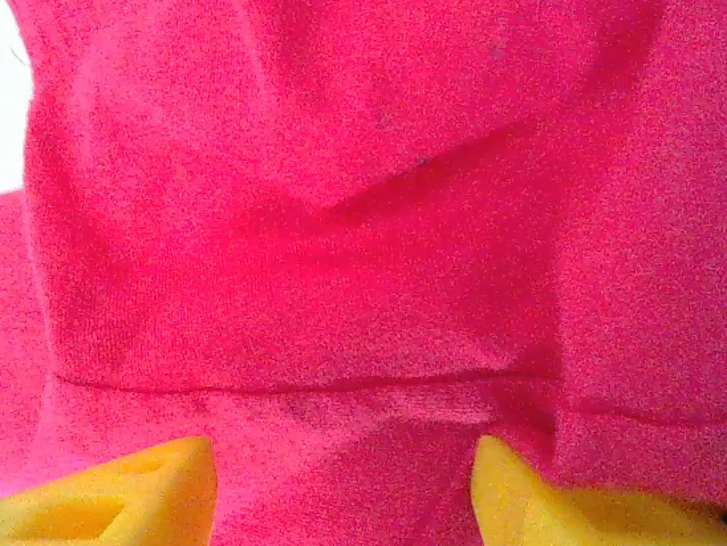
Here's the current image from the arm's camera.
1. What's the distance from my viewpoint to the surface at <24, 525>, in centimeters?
6.2cm
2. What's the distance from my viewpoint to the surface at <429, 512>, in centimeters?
10.1cm
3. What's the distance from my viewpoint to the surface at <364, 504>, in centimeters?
10.4cm
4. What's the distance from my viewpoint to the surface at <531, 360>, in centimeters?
8.9cm
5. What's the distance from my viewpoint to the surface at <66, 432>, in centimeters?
12.2cm
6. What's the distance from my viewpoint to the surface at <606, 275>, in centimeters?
7.9cm
